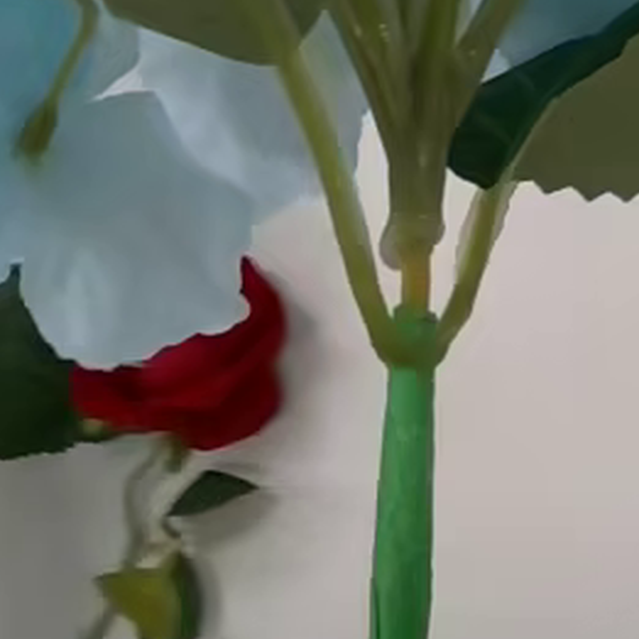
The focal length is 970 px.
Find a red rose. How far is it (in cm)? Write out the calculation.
Location: (224, 388)
Endpoints: (121, 428), (286, 323)
Span in pixels = sqrt((286 - 121)**2 + (428 - 323)**2) = 196 px
True span ~ 8.1 cm
Distance = focal length * true span / span in pixels = 970 * 8.1 / 196 = 40.1 cm
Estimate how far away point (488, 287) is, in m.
0.388
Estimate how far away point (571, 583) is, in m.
0.357
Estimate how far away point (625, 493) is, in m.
0.353
